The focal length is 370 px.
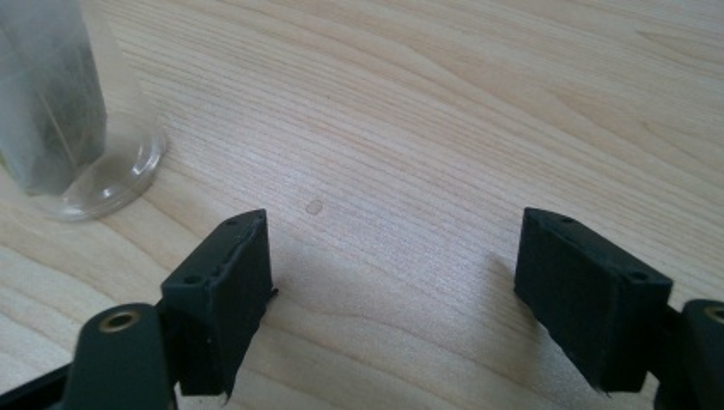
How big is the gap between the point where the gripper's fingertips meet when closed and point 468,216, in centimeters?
2.5

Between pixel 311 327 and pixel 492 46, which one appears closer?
pixel 311 327

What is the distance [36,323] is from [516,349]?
12.7 centimetres

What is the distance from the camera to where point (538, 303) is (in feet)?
0.269

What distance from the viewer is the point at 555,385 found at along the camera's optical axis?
9.2cm

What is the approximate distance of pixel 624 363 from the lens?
0.207 feet

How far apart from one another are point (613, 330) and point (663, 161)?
0.318 feet

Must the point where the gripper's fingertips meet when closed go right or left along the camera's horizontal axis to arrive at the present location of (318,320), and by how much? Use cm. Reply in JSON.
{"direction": "left", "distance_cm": 2.0}

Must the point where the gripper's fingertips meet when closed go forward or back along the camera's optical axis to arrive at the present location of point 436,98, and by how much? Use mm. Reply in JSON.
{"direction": "forward", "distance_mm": 28}

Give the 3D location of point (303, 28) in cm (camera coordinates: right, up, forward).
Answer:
(-2.5, 7.8, 16.2)

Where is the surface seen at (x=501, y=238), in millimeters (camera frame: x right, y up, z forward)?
(42, -10, 112)

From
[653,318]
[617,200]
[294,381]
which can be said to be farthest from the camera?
[617,200]

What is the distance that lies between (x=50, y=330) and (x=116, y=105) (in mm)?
81

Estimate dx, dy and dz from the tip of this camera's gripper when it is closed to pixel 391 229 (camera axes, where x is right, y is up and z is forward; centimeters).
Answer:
(0.0, 0.1, 0.0)

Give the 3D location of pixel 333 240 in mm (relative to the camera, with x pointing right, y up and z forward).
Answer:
(-8, -10, 111)

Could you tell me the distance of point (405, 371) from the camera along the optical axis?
0.305 feet

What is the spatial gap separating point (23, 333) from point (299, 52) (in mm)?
130

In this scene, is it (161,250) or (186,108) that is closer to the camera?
(161,250)

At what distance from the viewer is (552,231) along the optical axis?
77 mm

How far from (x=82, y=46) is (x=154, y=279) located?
0.205ft

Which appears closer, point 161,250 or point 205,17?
point 161,250

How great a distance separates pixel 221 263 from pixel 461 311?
65 mm

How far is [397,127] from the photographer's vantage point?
13.3 cm

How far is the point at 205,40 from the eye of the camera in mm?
158

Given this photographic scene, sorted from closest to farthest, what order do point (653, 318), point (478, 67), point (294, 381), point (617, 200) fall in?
point (653, 318) → point (294, 381) → point (617, 200) → point (478, 67)

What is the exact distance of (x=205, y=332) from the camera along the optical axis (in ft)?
0.199

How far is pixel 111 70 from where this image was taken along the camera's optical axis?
14.7cm
